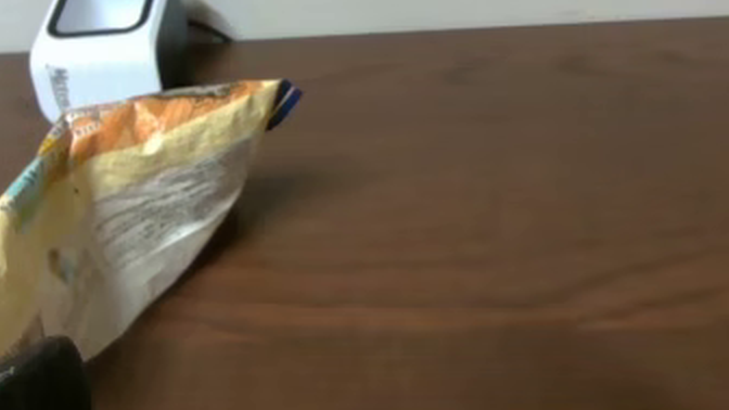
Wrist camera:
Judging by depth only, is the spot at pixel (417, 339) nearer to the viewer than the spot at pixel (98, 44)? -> yes
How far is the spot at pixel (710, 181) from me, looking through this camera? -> about 38.9 cm
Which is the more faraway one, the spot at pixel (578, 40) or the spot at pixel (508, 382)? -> the spot at pixel (578, 40)
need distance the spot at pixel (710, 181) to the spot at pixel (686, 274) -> about 8.3 cm
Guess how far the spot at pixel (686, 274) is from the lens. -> about 33.5 cm
